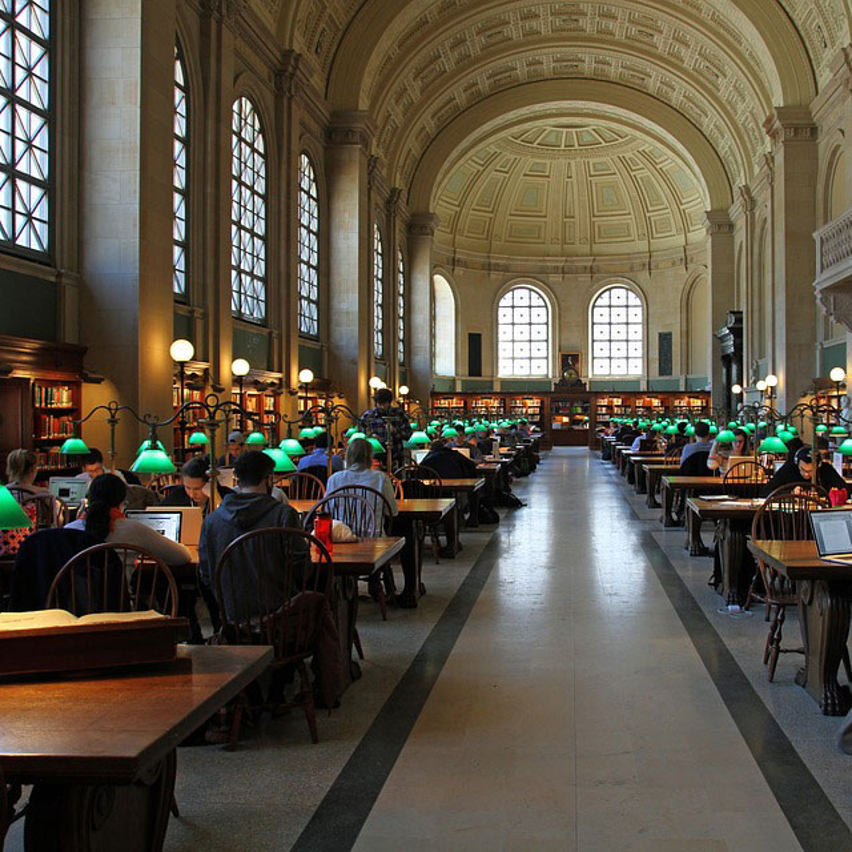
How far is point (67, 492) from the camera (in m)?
6.570
